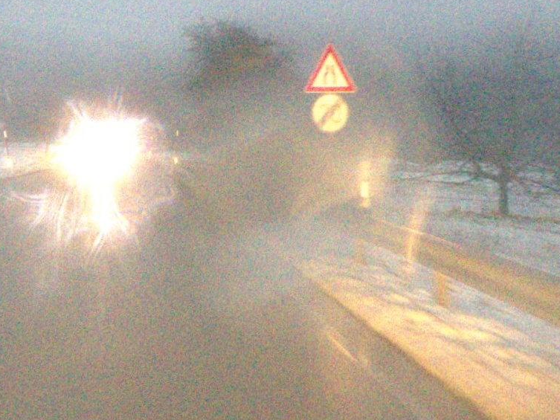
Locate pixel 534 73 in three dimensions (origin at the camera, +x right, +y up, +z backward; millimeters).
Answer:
(9576, 4953, -46388)

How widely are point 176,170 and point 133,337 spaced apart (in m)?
56.4

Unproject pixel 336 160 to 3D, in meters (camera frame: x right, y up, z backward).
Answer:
(0.69, 0.58, -15.00)

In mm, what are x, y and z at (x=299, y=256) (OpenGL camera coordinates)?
(236, -545, -15105)

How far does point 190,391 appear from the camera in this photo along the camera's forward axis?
738 cm

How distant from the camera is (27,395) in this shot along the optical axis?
7.13m

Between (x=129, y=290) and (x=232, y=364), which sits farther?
(x=129, y=290)

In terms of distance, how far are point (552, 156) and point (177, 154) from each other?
1008 inches

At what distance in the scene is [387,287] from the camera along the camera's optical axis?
455 inches

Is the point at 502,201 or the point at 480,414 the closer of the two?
the point at 480,414

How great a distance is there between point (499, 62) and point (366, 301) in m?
36.3

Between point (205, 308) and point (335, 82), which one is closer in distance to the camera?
point (205, 308)

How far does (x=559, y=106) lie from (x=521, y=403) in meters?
40.5

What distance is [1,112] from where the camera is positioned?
64.0m

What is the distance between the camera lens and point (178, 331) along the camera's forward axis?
9439mm

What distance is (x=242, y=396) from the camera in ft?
23.3

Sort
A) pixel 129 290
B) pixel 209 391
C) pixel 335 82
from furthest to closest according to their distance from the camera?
pixel 335 82 → pixel 129 290 → pixel 209 391

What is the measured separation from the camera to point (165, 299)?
11241mm

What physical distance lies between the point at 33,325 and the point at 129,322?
800mm

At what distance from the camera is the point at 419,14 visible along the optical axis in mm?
18566

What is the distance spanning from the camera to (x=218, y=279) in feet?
41.8

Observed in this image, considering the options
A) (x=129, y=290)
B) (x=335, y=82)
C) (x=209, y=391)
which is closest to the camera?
(x=209, y=391)

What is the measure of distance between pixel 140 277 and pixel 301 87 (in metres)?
6.87
